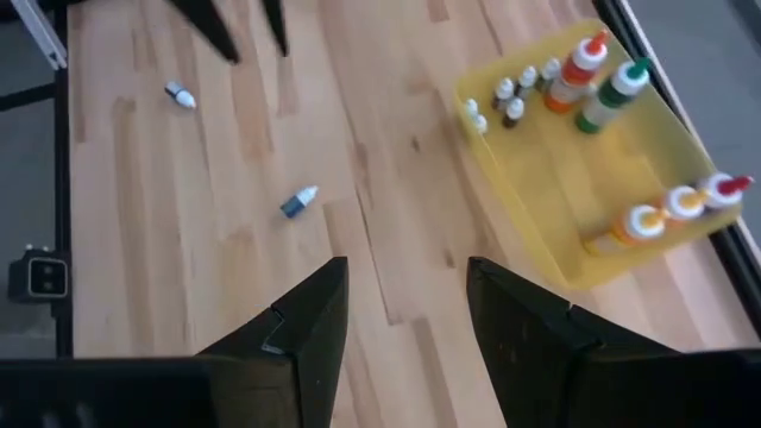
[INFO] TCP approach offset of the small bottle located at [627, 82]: 29.5 centimetres.
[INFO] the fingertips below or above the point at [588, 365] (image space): Above.
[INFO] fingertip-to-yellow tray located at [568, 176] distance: 40.3 centimetres.
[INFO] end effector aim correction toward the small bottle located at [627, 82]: Right 23.0 centimetres / up 4.1 centimetres.
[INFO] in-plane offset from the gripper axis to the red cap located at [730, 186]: Right 29.1 centimetres / down 4.0 centimetres.
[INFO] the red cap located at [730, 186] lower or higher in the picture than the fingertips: Higher.
